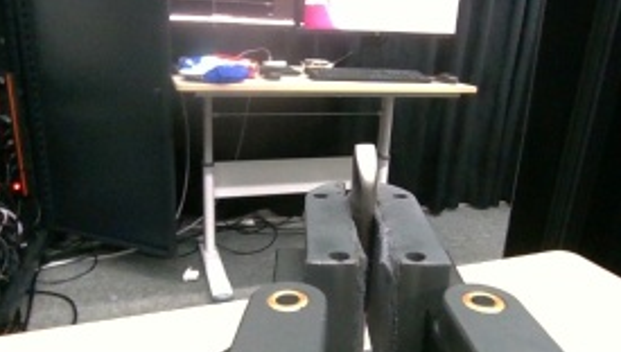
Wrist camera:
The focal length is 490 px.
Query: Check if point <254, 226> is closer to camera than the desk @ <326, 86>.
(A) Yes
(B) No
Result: (B)
